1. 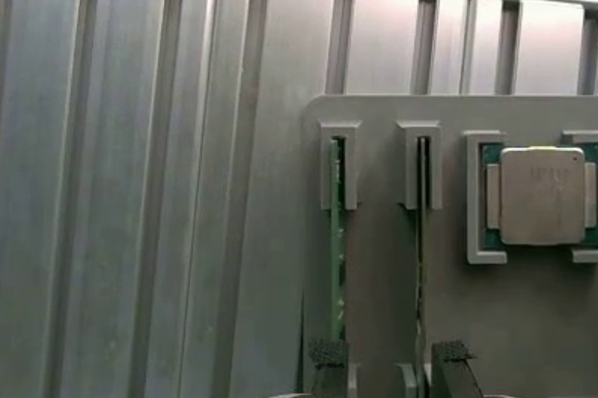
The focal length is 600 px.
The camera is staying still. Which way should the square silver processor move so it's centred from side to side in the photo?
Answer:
left
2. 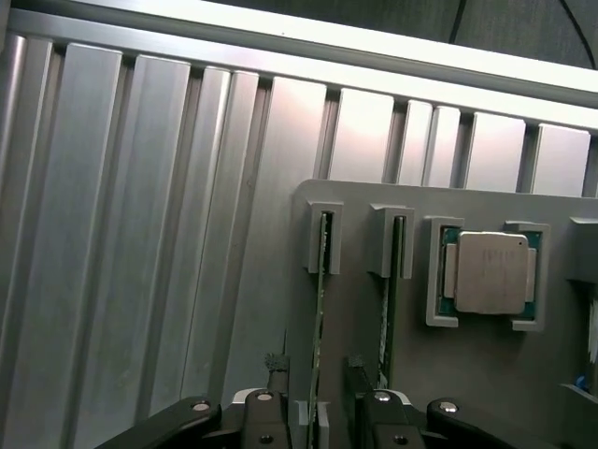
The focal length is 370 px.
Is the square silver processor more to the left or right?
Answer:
right
